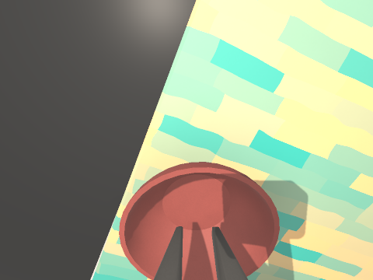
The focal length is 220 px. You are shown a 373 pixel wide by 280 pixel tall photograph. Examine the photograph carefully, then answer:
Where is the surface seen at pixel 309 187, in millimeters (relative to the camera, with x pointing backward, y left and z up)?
(-158, -87, -34)

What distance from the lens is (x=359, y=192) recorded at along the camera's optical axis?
0.161 m

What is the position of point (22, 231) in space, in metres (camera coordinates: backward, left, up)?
(-1.174, 0.859, -0.476)

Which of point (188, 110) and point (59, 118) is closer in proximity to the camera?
point (188, 110)

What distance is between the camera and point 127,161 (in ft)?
3.372

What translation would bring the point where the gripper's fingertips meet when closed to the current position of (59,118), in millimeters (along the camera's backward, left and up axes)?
(-817, 541, 145)

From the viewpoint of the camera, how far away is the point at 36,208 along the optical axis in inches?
44.10

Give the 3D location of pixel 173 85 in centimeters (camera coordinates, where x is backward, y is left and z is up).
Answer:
(-12.9, 0.7, 3.1)

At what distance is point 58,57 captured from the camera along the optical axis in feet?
2.798

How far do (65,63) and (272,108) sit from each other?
3.064ft

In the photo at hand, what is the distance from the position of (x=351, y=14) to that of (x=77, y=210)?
1.267m

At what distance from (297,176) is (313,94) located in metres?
0.057

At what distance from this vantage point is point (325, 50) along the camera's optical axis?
12.3 centimetres

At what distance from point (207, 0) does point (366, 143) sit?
5.28 inches

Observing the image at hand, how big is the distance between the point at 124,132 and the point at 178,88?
883 mm

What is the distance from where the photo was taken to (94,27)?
0.816 m

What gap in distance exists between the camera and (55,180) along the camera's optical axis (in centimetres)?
105.9

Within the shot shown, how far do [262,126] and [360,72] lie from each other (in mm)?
62

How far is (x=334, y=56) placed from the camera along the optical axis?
12.5 centimetres

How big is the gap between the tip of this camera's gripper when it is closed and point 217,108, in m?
0.072

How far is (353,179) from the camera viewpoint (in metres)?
0.156
